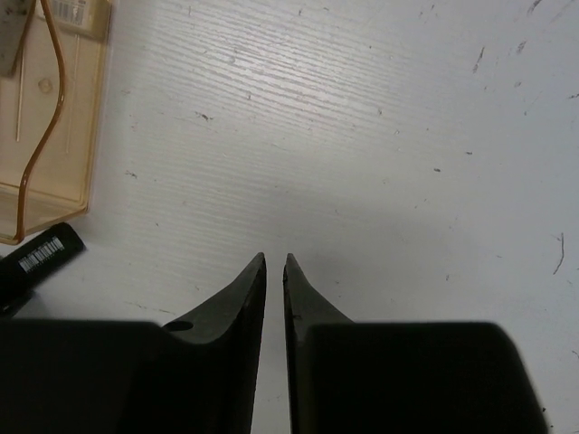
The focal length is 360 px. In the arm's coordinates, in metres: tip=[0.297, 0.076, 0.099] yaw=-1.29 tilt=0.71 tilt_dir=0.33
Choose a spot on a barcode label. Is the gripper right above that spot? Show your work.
Barcode label: pixel (45, 252)
Going straight down, the gripper lands at: (285, 223)
Gap right in the image ≈ -0.159 m
Gap up in the image ≈ -0.021 m
Image right, in the arm's axes = (cos(yaw), sin(yaw)) = (cos(-1.29), sin(-1.29)) = (0.277, -0.961)
Image up, in the arm's axes = (-sin(yaw), cos(yaw)) = (0.961, 0.277)
Move = gap right * image right + gap up * image up = -0.159 * (0.277, -0.961) + (-0.021) * (0.961, 0.277) = (-0.064, 0.147) m
Goal = tip + move = (0.297, 0.076) + (-0.064, 0.147) = (0.233, 0.223) m
Length of the move = sqrt((-0.064)^2 + 0.147^2) = 0.160 m
Lined up (within 0.02 m)? 0.160 >= 0.02, so no
